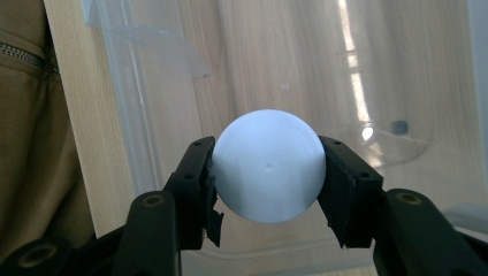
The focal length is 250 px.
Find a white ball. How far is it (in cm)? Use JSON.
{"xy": [268, 156], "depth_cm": 8.4}
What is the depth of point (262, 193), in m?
0.085
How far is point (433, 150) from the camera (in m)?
0.188
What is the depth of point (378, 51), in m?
0.182
